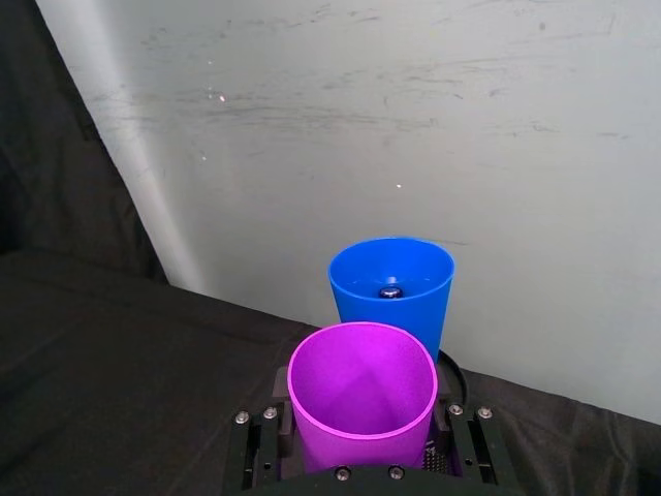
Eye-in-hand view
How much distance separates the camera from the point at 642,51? ~0.425 metres.
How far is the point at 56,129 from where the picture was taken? ~0.741 metres.
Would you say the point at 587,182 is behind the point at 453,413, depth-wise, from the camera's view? Yep.
